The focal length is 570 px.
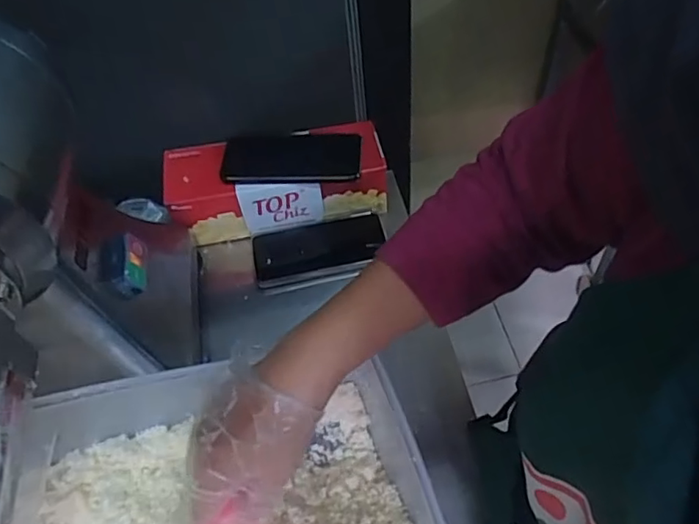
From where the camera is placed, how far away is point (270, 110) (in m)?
0.710

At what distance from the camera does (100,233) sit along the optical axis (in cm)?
61.3

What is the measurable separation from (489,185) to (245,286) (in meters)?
0.492

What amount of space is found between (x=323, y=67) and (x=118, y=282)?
342mm

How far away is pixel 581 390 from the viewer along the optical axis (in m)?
0.270

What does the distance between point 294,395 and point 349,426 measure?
18.6 cm

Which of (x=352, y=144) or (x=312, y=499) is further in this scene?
(x=352, y=144)

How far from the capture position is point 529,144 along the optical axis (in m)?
0.356

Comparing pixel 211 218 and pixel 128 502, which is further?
pixel 211 218

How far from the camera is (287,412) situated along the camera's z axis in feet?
1.200

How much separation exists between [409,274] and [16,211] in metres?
0.255

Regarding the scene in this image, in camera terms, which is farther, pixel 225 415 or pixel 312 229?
pixel 312 229

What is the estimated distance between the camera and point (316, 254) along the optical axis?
30.74 inches

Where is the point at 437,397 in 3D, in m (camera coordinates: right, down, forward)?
(0.094, 0.144, 0.605)

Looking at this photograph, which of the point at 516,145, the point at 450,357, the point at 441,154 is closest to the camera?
the point at 516,145

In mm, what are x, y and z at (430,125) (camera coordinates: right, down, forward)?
(237, -396, 1634)

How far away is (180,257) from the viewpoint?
0.727 metres

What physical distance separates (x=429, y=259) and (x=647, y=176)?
0.165 meters

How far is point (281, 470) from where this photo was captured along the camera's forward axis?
375 mm

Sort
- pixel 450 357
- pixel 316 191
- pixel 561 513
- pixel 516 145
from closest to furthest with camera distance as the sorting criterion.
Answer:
pixel 561 513
pixel 516 145
pixel 450 357
pixel 316 191

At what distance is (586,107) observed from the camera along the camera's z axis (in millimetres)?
308

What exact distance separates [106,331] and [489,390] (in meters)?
1.014

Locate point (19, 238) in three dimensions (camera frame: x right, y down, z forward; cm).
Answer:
(-21.0, -1.6, 38.4)
